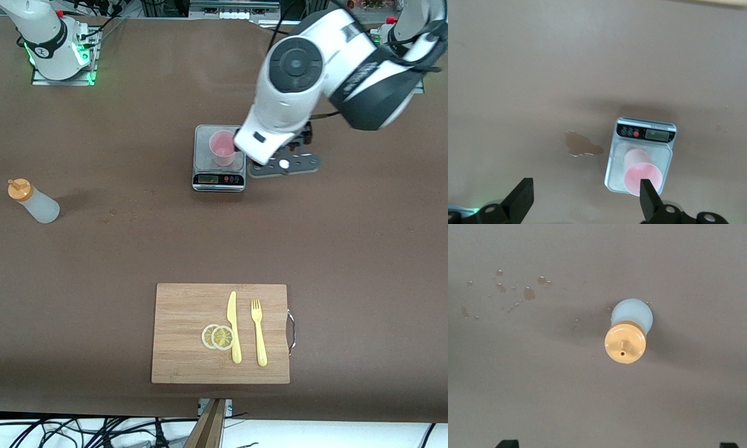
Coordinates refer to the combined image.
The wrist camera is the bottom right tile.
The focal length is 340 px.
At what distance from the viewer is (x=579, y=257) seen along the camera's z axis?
0.577 metres

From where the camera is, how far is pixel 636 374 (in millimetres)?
613

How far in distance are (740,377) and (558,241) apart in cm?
39.5

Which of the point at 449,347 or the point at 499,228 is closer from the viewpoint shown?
the point at 499,228

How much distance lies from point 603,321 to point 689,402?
0.216 meters

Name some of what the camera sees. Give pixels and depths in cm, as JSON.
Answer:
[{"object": "sauce", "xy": [626, 336], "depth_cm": 43.2}]

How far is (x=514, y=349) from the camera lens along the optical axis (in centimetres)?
63.7

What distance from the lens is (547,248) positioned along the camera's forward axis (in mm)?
581

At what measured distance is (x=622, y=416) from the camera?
63.9cm

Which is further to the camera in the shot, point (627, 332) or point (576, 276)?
point (576, 276)

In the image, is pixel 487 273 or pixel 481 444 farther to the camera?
pixel 481 444

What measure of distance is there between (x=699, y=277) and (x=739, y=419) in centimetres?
27.5

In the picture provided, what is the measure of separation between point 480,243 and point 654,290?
304mm

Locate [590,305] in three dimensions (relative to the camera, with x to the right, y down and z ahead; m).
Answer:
(-0.010, -0.053, 0.594)

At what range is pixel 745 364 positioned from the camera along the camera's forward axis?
576 millimetres

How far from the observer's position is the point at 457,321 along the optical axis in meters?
0.641

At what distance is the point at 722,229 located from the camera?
1.729 ft

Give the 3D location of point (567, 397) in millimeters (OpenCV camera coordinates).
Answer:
(-52, 113, 646)
